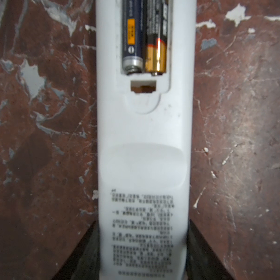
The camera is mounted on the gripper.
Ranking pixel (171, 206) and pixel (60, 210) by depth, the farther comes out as pixel (60, 210).
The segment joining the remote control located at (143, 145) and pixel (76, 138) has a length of 2 inches.
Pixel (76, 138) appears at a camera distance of 4 inches.
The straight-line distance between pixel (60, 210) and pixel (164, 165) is 3 inches.
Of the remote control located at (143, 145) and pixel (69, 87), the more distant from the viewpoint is pixel (69, 87).
